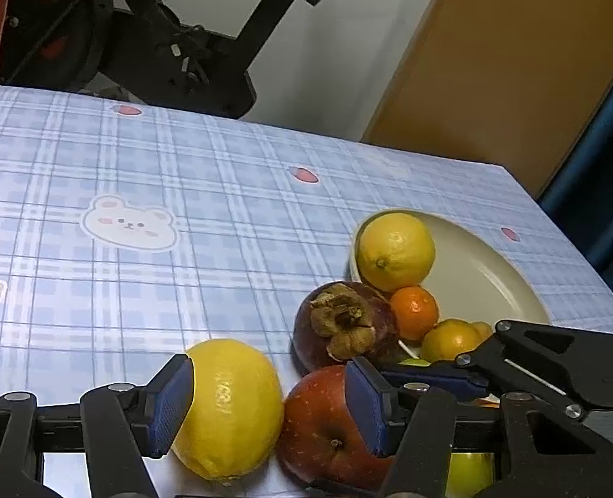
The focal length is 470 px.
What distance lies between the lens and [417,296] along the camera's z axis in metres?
0.30

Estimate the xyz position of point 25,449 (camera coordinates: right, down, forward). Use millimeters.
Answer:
(-49, 36, 67)

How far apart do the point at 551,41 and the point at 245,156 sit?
19.84 inches

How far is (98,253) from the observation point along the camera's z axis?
26.3 cm

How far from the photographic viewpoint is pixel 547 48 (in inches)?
23.11

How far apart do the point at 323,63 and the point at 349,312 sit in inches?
45.98

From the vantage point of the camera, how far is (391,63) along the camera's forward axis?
125.0 cm

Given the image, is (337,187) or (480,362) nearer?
(480,362)

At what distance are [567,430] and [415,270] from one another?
0.763ft

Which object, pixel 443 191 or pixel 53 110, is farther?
pixel 443 191

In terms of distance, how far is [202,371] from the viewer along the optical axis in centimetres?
17.7

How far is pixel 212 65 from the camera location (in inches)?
39.71

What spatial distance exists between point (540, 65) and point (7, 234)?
0.70m

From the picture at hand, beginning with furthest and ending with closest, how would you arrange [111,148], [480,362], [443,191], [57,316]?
[443,191], [111,148], [57,316], [480,362]

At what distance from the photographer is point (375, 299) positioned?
9.57 inches

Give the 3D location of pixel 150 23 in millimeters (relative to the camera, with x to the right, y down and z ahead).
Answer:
(-277, -413, 755)

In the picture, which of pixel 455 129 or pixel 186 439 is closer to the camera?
pixel 186 439

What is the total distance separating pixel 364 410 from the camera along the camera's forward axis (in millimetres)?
122

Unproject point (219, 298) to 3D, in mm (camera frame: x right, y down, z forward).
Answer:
(-52, 29, 275)

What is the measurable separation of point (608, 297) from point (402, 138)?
0.39 m

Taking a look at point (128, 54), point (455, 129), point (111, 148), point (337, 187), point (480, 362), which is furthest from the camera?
point (128, 54)

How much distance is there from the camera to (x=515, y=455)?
6.8 cm

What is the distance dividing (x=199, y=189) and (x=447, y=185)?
0.32m
